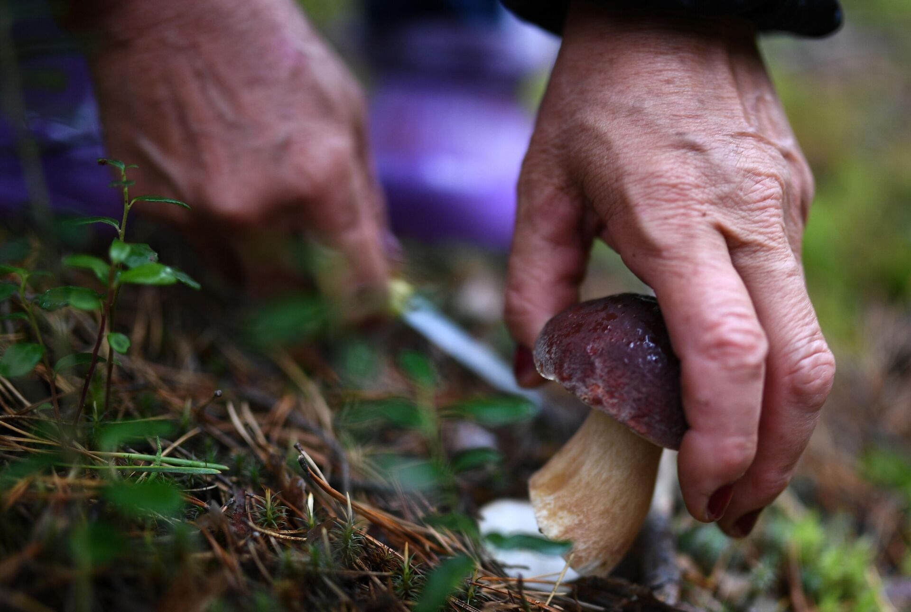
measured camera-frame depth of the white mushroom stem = 21.2 cm
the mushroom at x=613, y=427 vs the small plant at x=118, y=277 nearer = the small plant
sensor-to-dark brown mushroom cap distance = 18.3 cm
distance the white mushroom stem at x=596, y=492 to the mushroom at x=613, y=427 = 2.2 cm
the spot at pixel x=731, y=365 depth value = 16.8 cm
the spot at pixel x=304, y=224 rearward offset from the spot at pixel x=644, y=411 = 9.7 cm
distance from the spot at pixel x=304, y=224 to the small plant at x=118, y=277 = 12.2 cm
